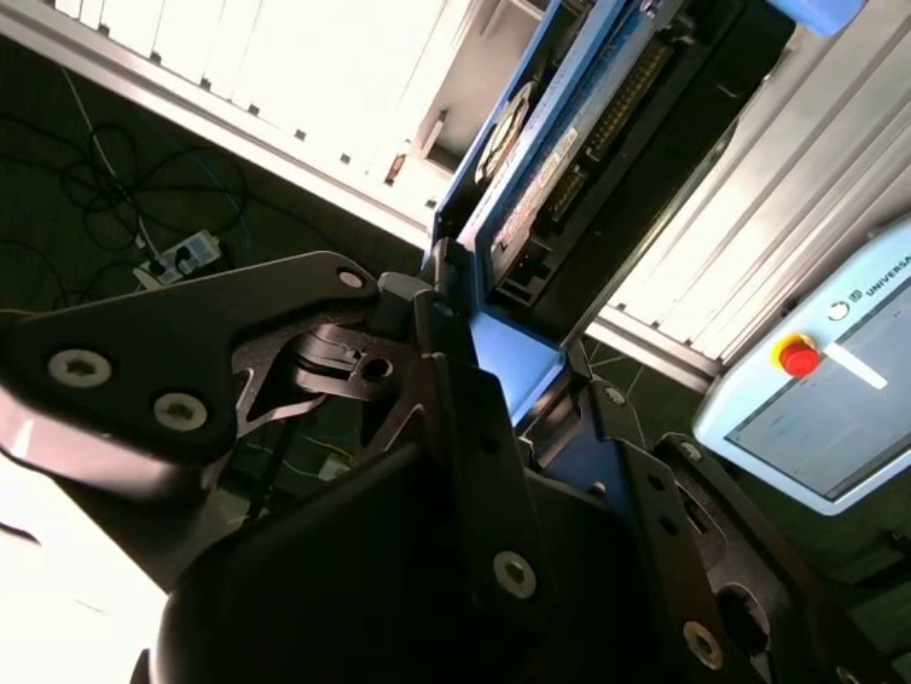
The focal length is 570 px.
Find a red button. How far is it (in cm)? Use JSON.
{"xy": [799, 356], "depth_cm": 47.8}
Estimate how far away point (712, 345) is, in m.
0.54
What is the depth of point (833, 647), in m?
0.09
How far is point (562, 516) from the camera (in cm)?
8.8
